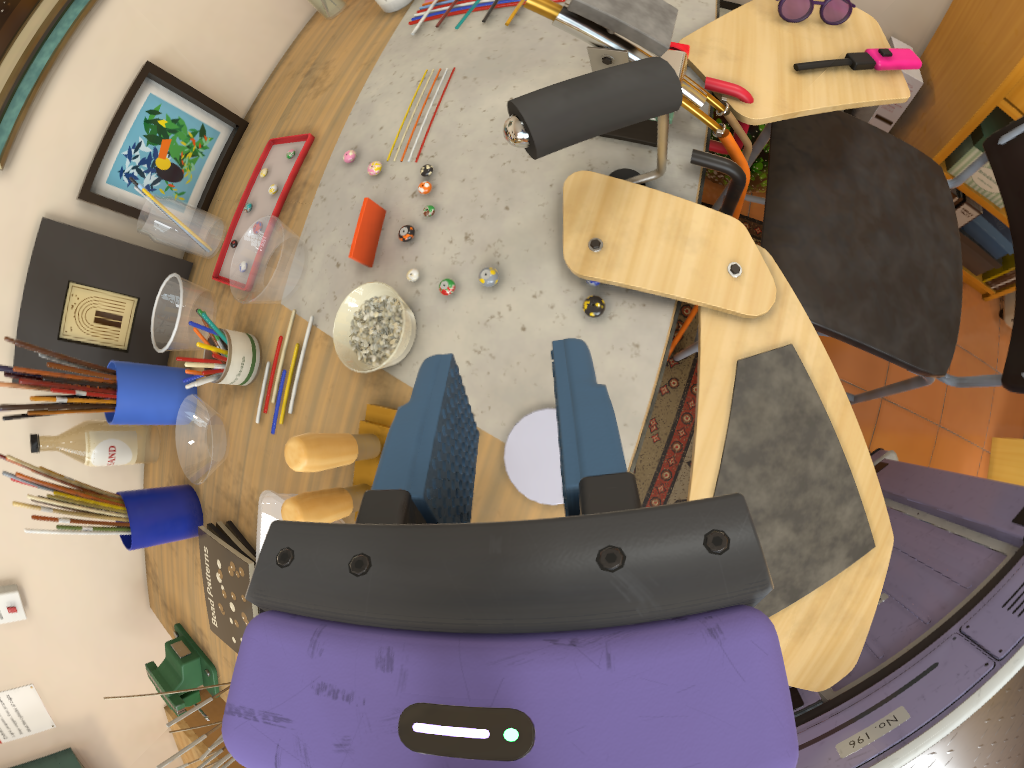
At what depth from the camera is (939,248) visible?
1.228 ft

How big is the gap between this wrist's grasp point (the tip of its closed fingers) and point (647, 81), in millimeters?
216

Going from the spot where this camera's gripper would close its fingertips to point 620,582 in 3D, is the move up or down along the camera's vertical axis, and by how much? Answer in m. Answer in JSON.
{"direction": "down", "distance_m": 0.028}

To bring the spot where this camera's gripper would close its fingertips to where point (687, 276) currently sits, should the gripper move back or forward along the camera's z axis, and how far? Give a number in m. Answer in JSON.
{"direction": "forward", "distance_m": 0.181}

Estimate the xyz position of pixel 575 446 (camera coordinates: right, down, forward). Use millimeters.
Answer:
(14, 14, 86)

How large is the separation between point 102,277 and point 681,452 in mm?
1437

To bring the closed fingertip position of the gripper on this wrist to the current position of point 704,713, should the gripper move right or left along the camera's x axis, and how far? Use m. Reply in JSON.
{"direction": "right", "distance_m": 0.025}

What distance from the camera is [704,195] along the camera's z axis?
3.598 ft

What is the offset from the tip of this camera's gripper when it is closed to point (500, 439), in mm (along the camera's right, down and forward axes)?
(-11, 50, 249)

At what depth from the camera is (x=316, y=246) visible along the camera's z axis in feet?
1.555

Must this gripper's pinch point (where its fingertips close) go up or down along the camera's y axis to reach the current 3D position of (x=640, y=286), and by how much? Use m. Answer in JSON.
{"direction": "up", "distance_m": 0.086}

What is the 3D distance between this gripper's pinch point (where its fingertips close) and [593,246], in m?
0.249

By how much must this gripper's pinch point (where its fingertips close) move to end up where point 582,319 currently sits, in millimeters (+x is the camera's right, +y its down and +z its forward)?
(65, -62, 232)

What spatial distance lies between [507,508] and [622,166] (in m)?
0.362

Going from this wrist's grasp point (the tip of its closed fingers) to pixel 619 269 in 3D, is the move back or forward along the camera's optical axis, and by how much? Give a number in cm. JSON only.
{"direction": "forward", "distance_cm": 19.9}

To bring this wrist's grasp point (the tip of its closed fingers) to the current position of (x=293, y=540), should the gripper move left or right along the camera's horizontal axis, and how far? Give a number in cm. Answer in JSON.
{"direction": "left", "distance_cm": 4.4}

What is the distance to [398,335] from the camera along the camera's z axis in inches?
15.80

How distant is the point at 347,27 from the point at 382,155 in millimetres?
447

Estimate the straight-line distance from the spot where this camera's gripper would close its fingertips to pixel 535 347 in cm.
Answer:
24.8

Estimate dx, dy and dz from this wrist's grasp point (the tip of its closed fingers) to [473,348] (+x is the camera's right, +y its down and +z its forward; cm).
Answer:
(-3.8, -3.8, 26.3)
